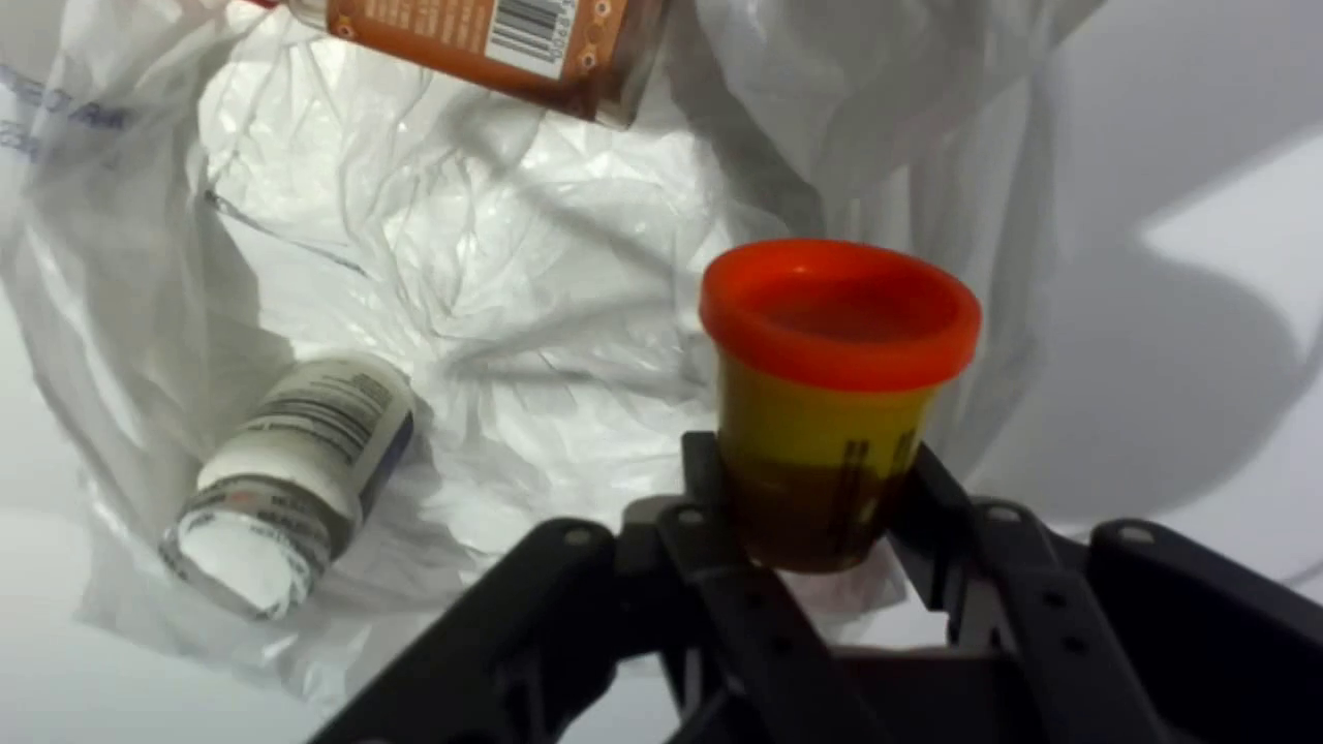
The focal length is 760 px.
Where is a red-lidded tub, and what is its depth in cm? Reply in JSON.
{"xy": [839, 398], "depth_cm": 11.9}
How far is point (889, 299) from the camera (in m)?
0.14
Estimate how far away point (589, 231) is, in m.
0.24
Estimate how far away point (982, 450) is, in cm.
27.2
